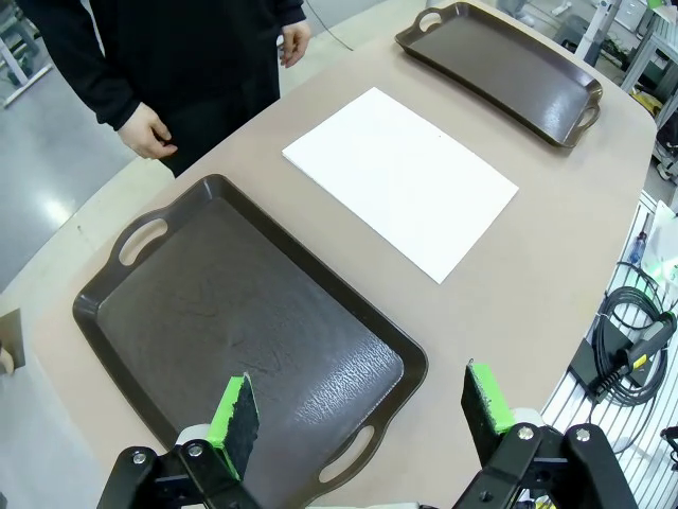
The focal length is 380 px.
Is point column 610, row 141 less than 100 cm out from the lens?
Yes.
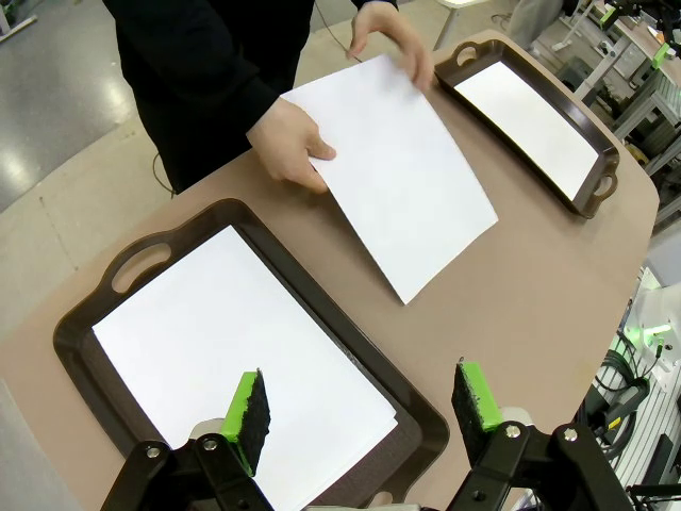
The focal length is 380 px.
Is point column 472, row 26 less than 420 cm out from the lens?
Yes.
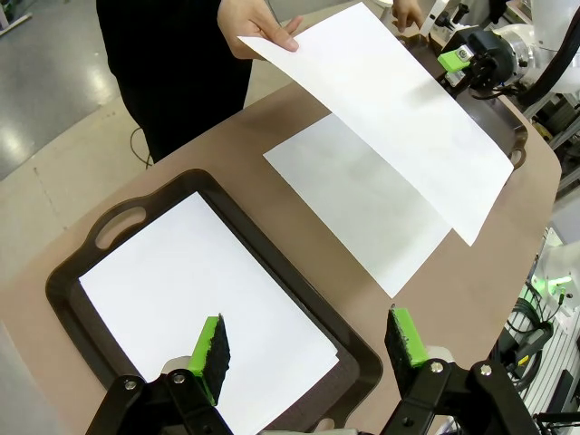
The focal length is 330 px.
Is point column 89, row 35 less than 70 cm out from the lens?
No.
